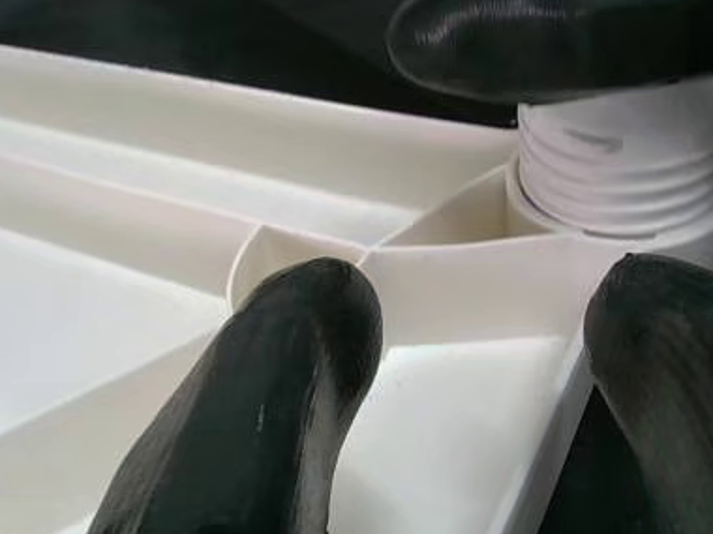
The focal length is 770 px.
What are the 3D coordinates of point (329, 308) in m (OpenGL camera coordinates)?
(-0.003, -0.005, -0.085)

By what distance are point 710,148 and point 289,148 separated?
12.9 centimetres

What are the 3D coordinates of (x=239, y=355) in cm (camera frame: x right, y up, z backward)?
(-1.1, -0.8, -7.3)

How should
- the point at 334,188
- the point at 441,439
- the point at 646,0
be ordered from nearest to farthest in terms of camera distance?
the point at 646,0 < the point at 441,439 < the point at 334,188

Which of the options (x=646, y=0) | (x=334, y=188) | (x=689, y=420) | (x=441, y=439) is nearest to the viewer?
(x=689, y=420)

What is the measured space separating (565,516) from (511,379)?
32mm

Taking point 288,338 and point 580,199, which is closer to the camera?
point 288,338

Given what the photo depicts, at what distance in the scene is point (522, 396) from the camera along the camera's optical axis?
16.9 cm

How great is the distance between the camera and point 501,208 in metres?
0.20

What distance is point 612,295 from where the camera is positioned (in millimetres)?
91

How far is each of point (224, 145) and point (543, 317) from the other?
0.13m

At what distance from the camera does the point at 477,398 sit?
0.17 m

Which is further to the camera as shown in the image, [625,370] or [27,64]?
[27,64]

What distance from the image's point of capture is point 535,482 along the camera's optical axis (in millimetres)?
153

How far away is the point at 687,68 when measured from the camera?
12.5cm

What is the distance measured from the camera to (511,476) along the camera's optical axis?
0.497 feet

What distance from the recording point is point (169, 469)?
6.3 cm

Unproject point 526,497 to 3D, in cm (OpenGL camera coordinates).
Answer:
(3.4, -4.5, -15.0)

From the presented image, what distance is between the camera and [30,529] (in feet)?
0.55

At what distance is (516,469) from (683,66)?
3.25 inches

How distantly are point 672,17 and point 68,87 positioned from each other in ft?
0.71

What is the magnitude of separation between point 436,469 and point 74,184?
0.14m

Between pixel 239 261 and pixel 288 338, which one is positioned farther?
pixel 239 261
